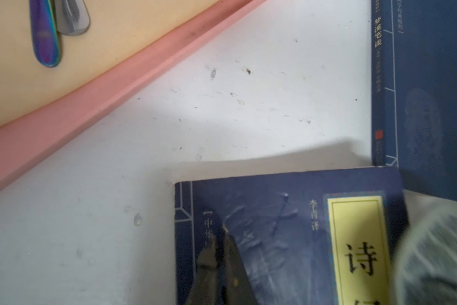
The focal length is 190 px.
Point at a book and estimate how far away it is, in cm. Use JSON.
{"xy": [315, 227], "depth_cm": 9.3}
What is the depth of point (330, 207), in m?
0.095
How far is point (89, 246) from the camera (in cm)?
9.1
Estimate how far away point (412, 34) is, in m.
0.151
